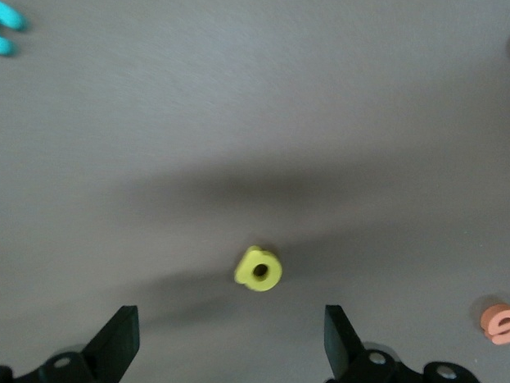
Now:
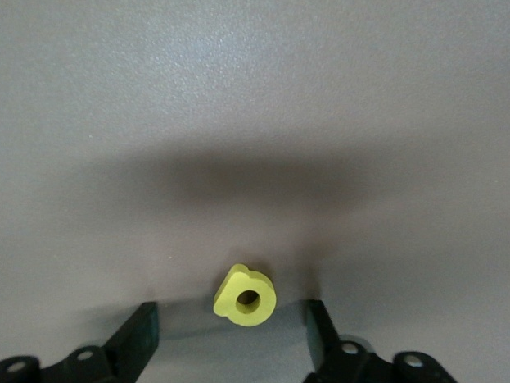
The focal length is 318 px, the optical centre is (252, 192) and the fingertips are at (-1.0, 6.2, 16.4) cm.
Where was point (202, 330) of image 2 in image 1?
[226, 295]
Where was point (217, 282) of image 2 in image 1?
[238, 258]
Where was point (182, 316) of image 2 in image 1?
[211, 283]
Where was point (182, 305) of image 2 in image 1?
[211, 276]
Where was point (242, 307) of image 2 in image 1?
[257, 277]
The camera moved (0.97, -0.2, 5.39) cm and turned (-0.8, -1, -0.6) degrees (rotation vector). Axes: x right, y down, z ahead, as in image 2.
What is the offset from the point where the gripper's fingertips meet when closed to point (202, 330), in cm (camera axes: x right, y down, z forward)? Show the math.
Same point in image 1: (226, 295)
Lens distortion: small
Without the rotation = (226, 295) rotated by (0.8, 1, 0.6) degrees = (231, 290)
Parallax in y = 290 - 330 = -40 px
Pixels from centre = 290 - 192 = 98 px
Depth = (focal length * move down - pixels from centre * move ahead) / parallax = (318 * (-0.2) - 98 * 5.39) / (-40) = (-63.6 - 528.22) / (-40) = -591.82 / (-40) = 14.8 cm
Right of the camera = (x - centre x) * depth / focal length = (202 - 252) * 14.8 / 318 = -2.3 cm
Down from the camera = (y - centre y) * depth / focal length = (330 - 192) * 14.8 / 318 = 6.4 cm
Offset = (right, down, depth) - fingertips = (-2.3, 6.4, 14.8) - (-1.0, 6.2, 16.4) = (-1.3, 0.2, -1.6) cm
Between the fingers? yes
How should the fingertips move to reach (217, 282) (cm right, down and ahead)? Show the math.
Same point in image 1: (238, 258)
Lens distortion: small
Without the rotation = (238, 258) rotated by (0.8, 1, 0.6) degrees = (243, 253)
Parallax in y = 253 - 282 = -29 px
Pixels from centre = 253 - 192 = 61 px
Depth = (focal length * move down - pixels from centre * move ahead) / parallax = (318 * (-0.2) - 61 * 5.39) / (-29) = (-63.6 - 328.79) / (-29) = -392.39 / (-29) = 13.5 cm
Right of the camera = (x - centre x) * depth / focal length = (217 - 252) * 13.5 / 318 = -1.5 cm
Down from the camera = (y - centre y) * depth / focal length = (282 - 192) * 13.5 / 318 = 3.8 cm
Offset = (right, down, depth) - fingertips = (-1.5, 3.8, 13.5) - (-1.0, 6.2, 16.4) = (-0.5, -2.4, -2.9) cm
Between the fingers? no
